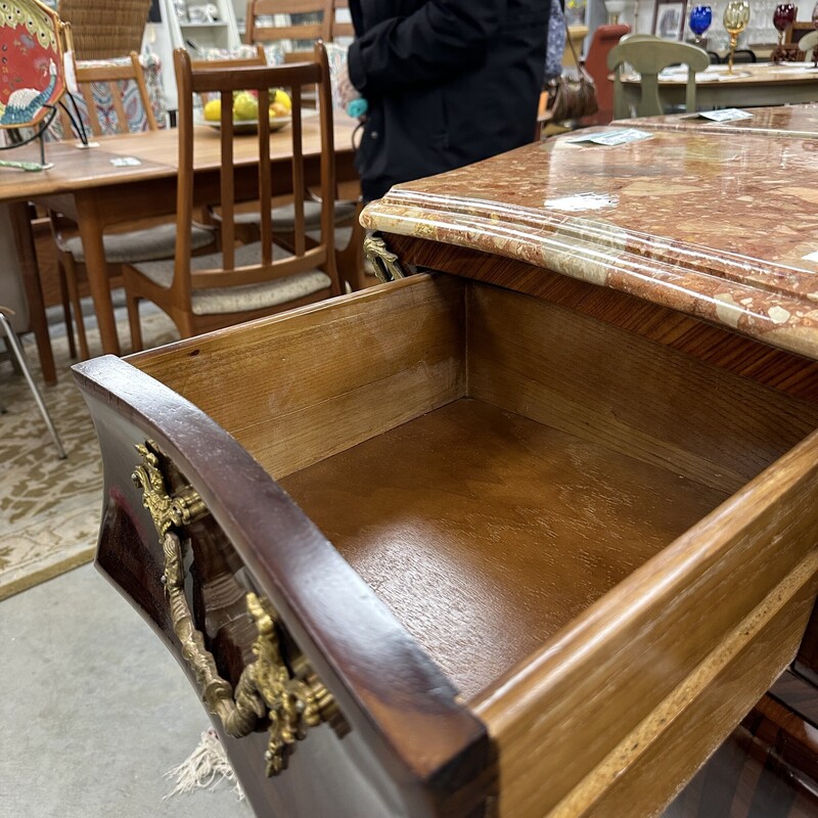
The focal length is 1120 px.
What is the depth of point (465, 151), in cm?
260.2
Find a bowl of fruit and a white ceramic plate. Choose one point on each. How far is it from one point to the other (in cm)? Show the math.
Bowl of fruit: pixel (251, 111), depth ≈ 335.7 cm
White ceramic plate: pixel (248, 124), depth ≈ 334.6 cm
Offset in the image plane ≈ 4.0 cm
Depth offset = 335.7 - 334.6 = 1.1 cm
Straight-line distance = √(offset in the image plane² + depth offset²) = √(4.0² + 1.1²) = 4.1 cm
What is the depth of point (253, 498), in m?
1.339
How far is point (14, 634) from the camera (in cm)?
237.5
